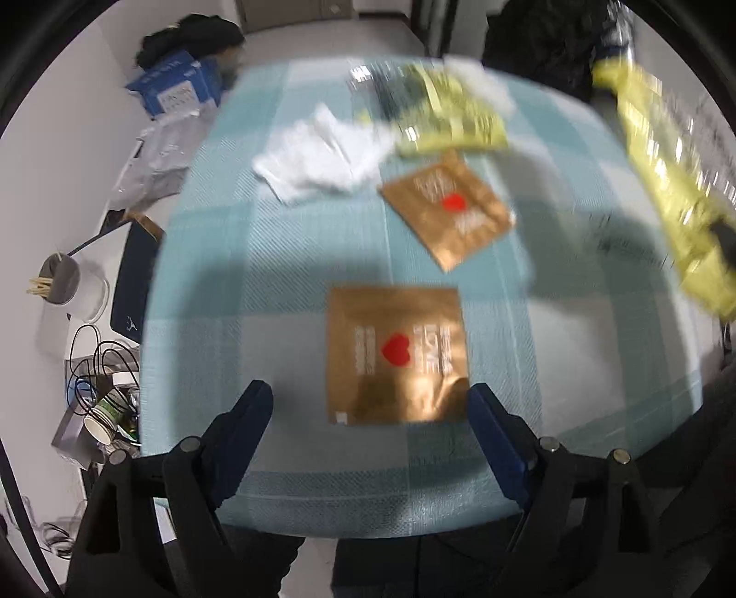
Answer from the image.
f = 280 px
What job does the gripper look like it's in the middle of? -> It seems to be picking up or sorting small packets and wrappers on a table.
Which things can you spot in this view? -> I can see two brown packets with red hearts, crumpled white tissue, yellow plastic packaging, a checked tablecloth, a blue box, some cables and black gripper fingers.
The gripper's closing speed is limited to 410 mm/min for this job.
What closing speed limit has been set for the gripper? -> The closing speed limit is 410 mm/min.
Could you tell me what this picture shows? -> A two-fingered gripper hovers over a table with a checked cloth, where small packets, yellow wrapping and crumpled white tissue are lying.
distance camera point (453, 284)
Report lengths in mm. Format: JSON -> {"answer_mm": 134}
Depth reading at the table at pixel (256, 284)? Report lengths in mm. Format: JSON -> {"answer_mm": 131}
